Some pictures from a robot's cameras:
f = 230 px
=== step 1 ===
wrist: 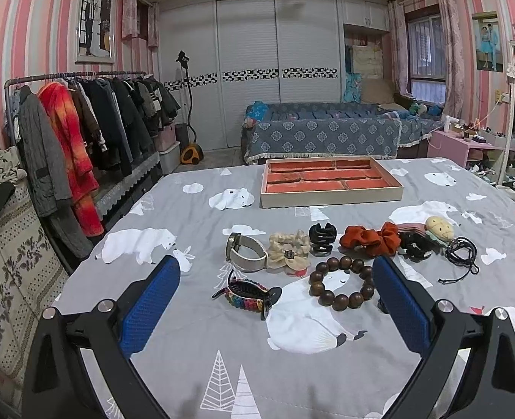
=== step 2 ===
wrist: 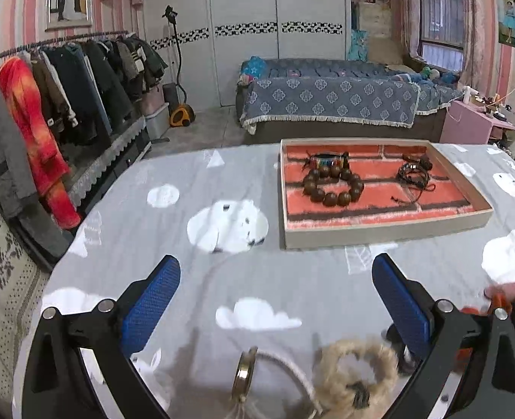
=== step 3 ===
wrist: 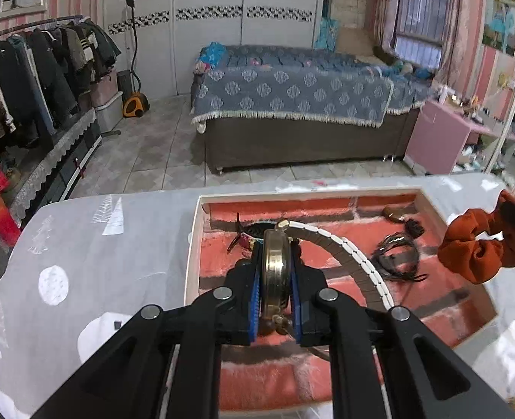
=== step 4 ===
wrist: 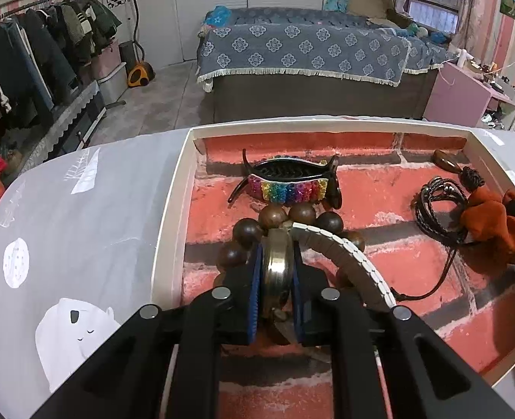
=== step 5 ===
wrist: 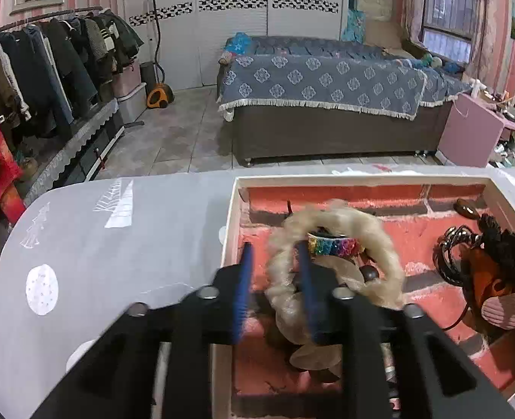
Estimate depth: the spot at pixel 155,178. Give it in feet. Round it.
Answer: 1 foot.
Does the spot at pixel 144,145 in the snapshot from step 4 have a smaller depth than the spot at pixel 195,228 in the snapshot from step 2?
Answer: Yep.
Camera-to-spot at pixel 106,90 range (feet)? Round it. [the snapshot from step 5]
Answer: 6 feet.
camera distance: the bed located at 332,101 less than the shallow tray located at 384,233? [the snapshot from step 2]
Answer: Nope.
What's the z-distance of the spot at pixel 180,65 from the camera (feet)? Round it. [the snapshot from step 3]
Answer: 9 feet.
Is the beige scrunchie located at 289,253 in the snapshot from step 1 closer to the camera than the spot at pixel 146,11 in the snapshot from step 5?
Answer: Yep.
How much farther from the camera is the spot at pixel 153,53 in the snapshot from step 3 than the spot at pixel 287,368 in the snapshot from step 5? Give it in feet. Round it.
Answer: 8 feet.
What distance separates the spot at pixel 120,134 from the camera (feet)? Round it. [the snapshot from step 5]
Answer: 6 feet.
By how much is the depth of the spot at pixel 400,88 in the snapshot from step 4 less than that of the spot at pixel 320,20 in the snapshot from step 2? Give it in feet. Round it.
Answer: 4 feet.
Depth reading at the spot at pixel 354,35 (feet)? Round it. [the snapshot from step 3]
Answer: 8 feet.
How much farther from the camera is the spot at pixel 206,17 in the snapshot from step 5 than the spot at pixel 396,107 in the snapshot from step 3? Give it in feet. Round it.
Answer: 3 feet.
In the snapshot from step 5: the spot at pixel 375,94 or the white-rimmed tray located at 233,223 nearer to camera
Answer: The white-rimmed tray located at 233,223.
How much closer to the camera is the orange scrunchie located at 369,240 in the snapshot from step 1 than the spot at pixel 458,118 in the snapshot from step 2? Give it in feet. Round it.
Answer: 3 feet.
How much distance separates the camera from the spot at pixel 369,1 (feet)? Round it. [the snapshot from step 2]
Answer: 7 feet.
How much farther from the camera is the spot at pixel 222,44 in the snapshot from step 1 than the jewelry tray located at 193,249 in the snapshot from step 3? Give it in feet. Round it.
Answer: 9 feet.
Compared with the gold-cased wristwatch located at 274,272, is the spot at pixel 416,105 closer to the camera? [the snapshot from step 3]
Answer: Nope.
